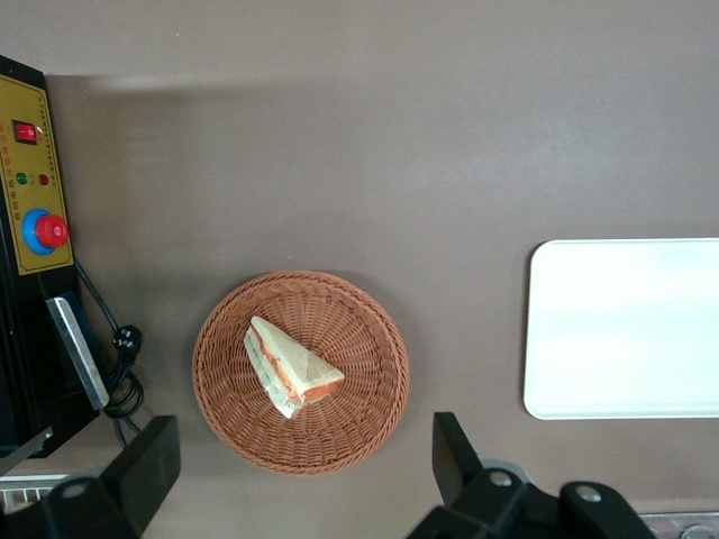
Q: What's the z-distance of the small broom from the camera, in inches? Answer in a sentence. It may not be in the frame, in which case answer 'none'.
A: none
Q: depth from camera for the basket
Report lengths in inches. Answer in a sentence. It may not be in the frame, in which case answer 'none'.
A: The camera is 24.7 inches from the basket.
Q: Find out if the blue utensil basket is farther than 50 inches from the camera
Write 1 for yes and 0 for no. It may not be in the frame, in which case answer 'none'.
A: none
